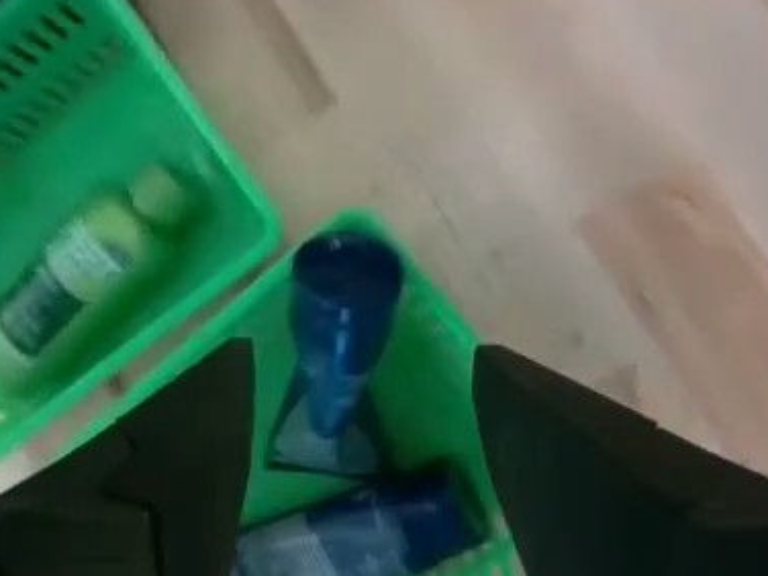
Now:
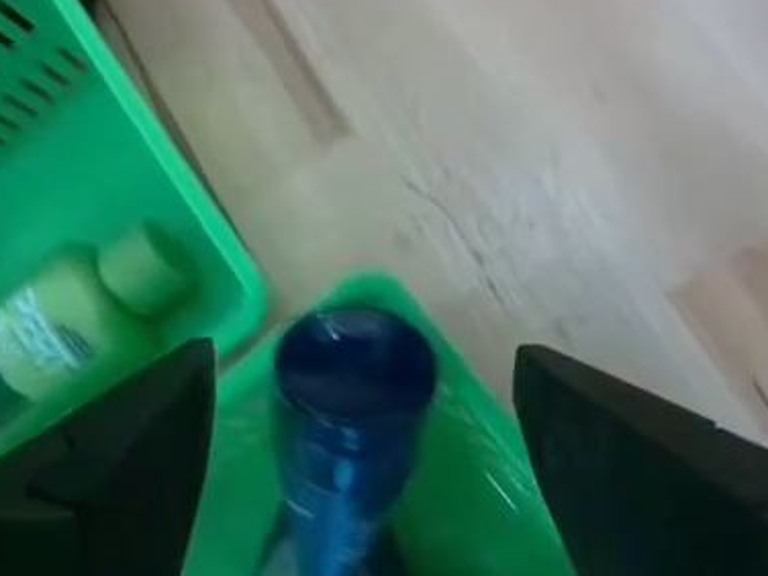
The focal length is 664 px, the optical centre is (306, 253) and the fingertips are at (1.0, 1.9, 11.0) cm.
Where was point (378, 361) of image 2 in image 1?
[363, 264]
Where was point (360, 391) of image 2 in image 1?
[351, 283]
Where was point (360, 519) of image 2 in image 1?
[352, 374]
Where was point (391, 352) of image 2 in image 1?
[372, 257]
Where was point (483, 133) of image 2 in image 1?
[438, 104]
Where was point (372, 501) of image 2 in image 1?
[360, 360]
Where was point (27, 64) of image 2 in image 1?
[76, 49]
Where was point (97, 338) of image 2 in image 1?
[136, 250]
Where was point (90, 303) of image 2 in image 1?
[128, 224]
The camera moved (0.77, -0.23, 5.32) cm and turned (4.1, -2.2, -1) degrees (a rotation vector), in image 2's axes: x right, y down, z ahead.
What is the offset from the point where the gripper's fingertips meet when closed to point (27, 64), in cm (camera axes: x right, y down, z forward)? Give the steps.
Same point in image 1: (76, 49)
Lens distortion: small
Without the rotation = (76, 49) rotated by (-4.1, 2.2, 1) degrees = (111, 98)
Disparity in x = 111 - 27 = 84 px
Pixels from centre = 111 - 306 = -195 px
Depth = (focal length × move right - pixels from centre × move ahead) / disparity = (664 × 0.77 - (-195) × 5.32) / 84 = (511.28 - (-1037.4)) / 84 = 1548.68 / 84 = 18.4 cm
Right of the camera = (x - centre x) × depth / focal length = (27 - 306) × 18.4 / 664 = -7.7 cm
Down from the camera = (y - centre y) × depth / focal length = (64 - 253) × 18.4 / 664 = -5.2 cm
Offset = (right, down, depth) - fingertips = (-7.7, -5.2, 18.4) - (1.0, 1.9, 11.0) = (-8.7, -7.1, 7.4) cm
If I closed now, would that point be between the fingertips? no
